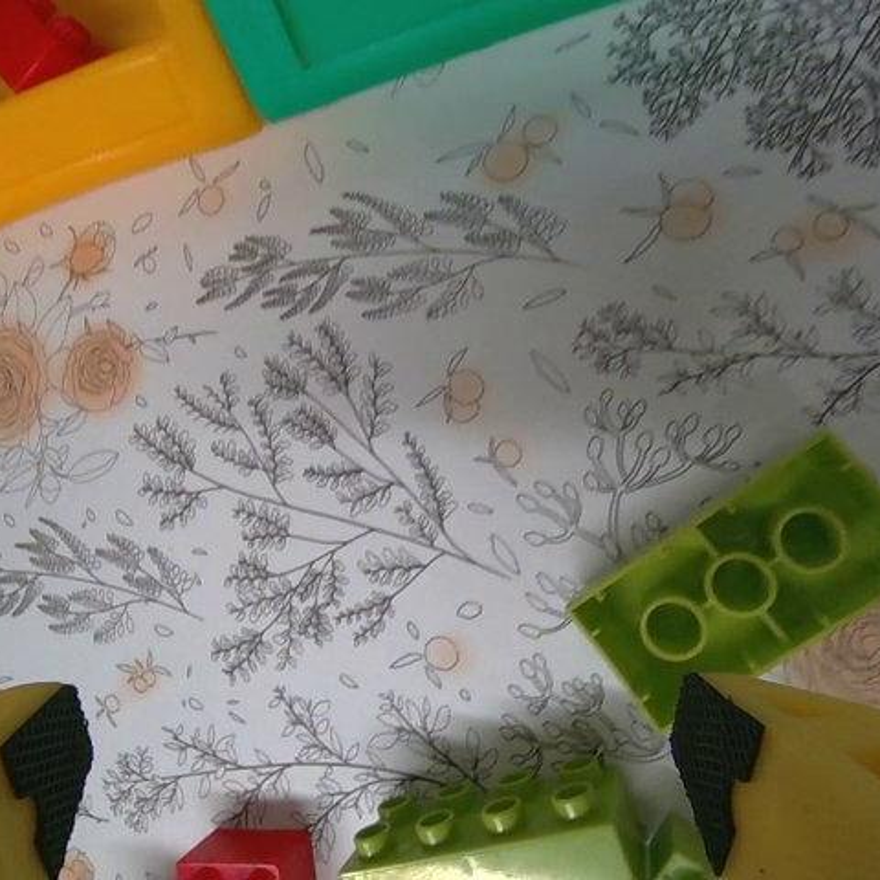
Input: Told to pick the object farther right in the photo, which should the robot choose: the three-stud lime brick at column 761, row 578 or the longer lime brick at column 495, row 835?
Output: the three-stud lime brick
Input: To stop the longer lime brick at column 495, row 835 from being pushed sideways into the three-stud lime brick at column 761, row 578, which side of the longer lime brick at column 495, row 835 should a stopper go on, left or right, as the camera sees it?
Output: right
